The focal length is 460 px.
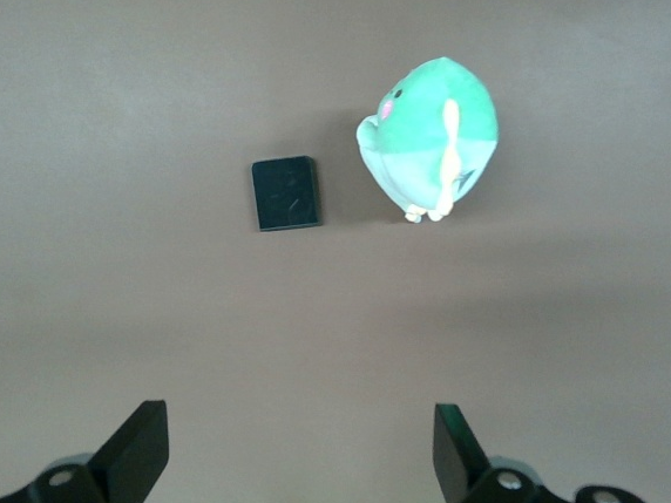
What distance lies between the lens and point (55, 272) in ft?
1.872

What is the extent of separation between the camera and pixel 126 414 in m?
0.612

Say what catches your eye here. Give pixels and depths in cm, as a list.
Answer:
- black phone (285, 194): 54.2 cm
- green plush dinosaur (429, 136): 36.6 cm

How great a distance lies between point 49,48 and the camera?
1.691 ft

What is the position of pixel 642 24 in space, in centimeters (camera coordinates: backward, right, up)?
(-51.0, 34.8, 25.9)

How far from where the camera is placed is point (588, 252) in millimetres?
564

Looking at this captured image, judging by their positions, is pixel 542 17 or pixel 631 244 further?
pixel 631 244

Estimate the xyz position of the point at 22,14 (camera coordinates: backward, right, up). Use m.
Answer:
(-0.508, -0.354, 0.269)

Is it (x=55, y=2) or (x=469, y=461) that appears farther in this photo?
(x=55, y=2)

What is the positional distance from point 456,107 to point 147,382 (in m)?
0.513

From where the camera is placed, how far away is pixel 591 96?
0.526 metres

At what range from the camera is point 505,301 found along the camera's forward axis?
1.895ft

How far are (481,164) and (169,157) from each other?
36.2 centimetres

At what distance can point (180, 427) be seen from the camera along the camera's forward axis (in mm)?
616

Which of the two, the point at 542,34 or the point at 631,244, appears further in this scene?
the point at 631,244

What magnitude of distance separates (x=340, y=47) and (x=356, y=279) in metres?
0.275

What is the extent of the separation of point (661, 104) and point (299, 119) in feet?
1.395

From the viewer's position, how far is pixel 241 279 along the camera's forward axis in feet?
1.880
